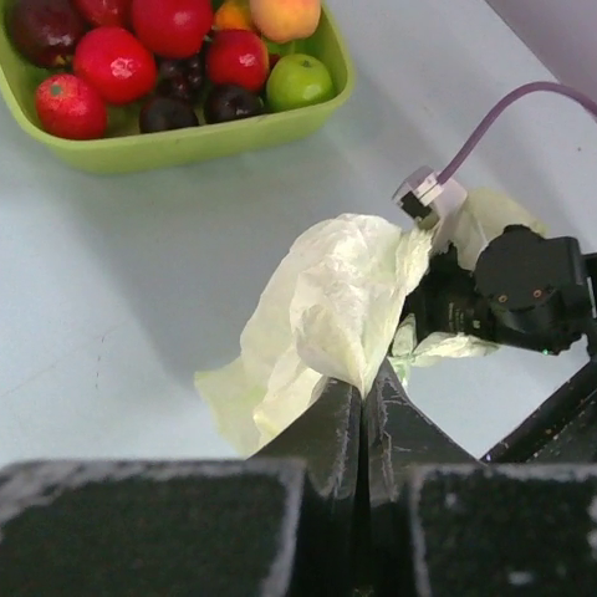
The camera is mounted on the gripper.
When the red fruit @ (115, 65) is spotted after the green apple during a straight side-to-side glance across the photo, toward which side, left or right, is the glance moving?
left

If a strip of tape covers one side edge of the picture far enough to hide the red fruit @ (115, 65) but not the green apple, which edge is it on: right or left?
left

